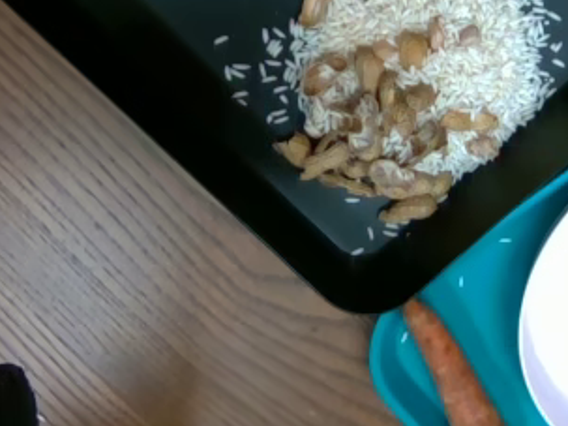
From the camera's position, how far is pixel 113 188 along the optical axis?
0.951ft

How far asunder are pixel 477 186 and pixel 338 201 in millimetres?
64

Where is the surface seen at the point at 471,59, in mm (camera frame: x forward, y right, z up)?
(247, 79, 64)

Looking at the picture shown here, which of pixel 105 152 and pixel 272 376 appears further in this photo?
pixel 272 376

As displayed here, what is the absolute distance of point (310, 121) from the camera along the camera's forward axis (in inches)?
10.45

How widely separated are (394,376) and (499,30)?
0.172 m

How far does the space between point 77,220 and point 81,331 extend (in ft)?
0.194

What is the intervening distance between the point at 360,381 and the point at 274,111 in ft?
0.487

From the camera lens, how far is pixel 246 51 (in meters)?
0.263

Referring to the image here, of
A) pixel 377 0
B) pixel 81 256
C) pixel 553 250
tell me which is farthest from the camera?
pixel 81 256

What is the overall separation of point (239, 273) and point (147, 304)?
4.9 cm

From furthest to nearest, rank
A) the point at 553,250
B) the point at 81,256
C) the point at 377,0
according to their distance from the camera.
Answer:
the point at 81,256
the point at 553,250
the point at 377,0

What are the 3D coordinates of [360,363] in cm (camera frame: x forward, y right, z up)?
(31.6, 4.0, -7.7)

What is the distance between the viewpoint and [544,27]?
253 millimetres

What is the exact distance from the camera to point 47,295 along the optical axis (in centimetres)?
31.0

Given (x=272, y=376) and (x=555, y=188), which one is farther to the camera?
(x=272, y=376)

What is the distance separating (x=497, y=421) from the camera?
296 mm

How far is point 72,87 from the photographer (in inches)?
10.82

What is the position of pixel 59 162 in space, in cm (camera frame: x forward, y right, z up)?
(28.7, -10.3, 2.4)

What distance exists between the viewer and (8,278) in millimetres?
308

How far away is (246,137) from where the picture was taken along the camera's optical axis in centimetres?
27.6

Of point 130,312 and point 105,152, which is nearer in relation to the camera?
point 105,152

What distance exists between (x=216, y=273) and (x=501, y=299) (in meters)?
0.141
